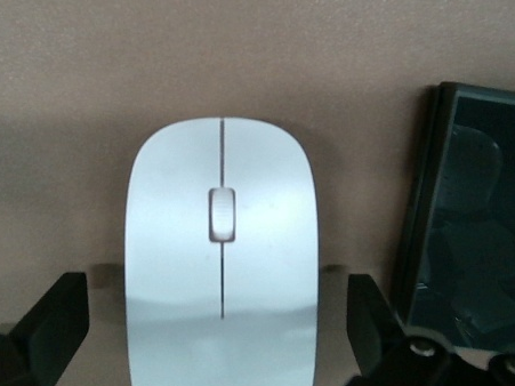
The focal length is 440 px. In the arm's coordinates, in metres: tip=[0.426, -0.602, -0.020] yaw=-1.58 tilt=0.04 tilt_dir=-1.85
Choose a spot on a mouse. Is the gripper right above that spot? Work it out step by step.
Mouse: at (220, 265)
Going straight down, the gripper lands at: (217, 300)
Gap right in the picture ≈ 0.003 m
Gap up in the picture ≈ 0.028 m
Picture right, in the arm's axes = (cos(yaw), sin(yaw)) = (cos(-1.58), sin(-1.58)) = (-0.009, -1.000)
Picture up, in the arm's axes = (-sin(yaw), cos(yaw)) = (1.000, -0.009)
Move = gap right × picture right + gap up × picture up = 0.003 × (-0.009, -1.000) + 0.028 × (1.000, -0.009) = (0.028, -0.003) m
New position = tip + move = (0.426, -0.602) + (0.028, -0.003) = (0.454, -0.605) m
Length of the move = √(0.028² + (-0.003)²) = 0.028 m
Lined up (within 0.02 m)? 0.028 ≥ 0.02, so no
